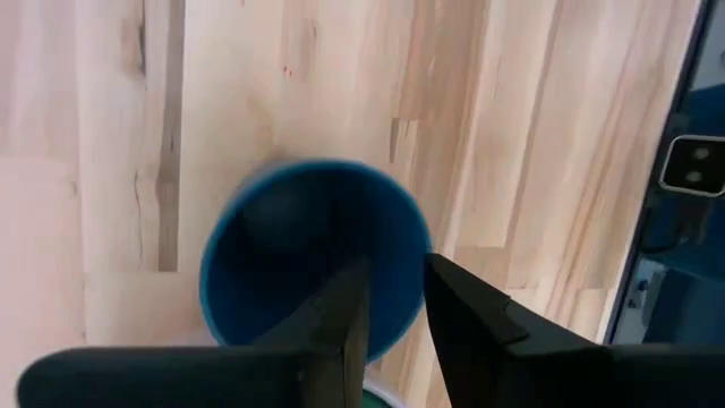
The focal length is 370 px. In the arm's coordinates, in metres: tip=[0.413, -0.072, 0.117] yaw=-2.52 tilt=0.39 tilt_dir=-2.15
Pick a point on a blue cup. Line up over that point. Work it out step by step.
Blue cup: at (318, 214)
Going straight down, the gripper lands at: (312, 201)
Gap right in the image ≈ 0.004 m
Gap up in the image ≈ -0.009 m
Image right, in the arm's axes = (cos(yaw), sin(yaw)) = (cos(-2.52), sin(-2.52)) = (-0.813, -0.582)
Image up, in the arm's axes = (-sin(yaw), cos(yaw)) = (0.582, -0.813)
Move = gap right × image right + gap up × image up = 0.004 × (-0.813, -0.582) + (-0.009) × (0.582, -0.813) = (-0.008, 0.005) m
Target = tip + move = (0.413, -0.072) + (-0.008, 0.005) = (0.405, -0.067) m
Distance to move = √((-0.008)² + 0.005²) = 0.009 m
Lined up before moving (within 0.02 m)? 0.009 < 0.02, so yes
